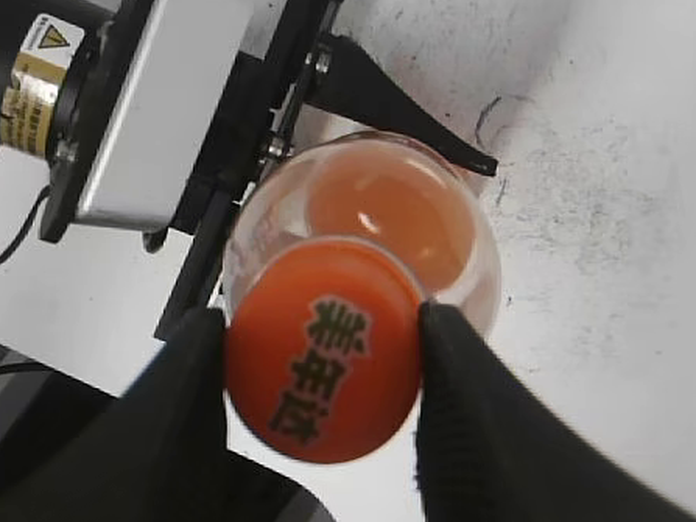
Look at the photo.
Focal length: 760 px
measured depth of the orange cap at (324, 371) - 109 mm
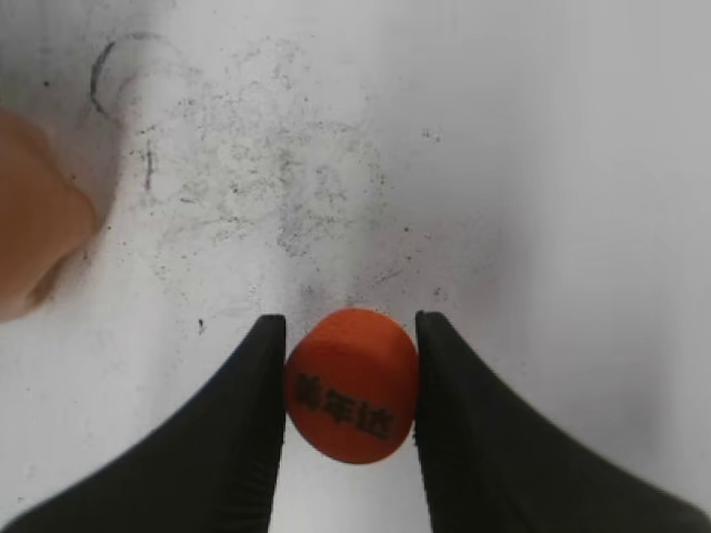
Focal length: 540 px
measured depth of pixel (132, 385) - 158 mm
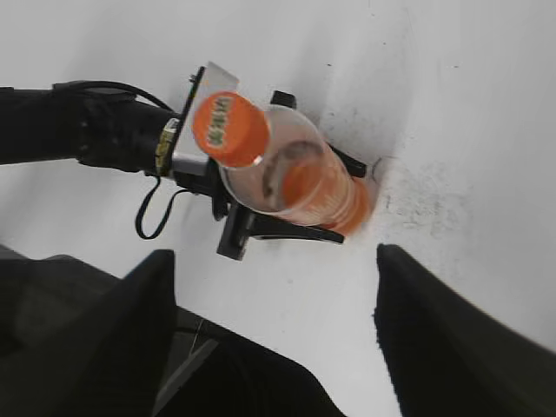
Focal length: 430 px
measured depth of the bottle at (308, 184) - 219 mm
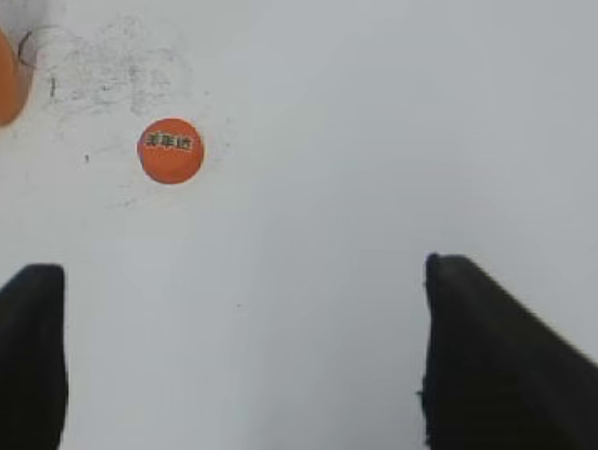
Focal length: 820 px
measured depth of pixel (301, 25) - 408 mm
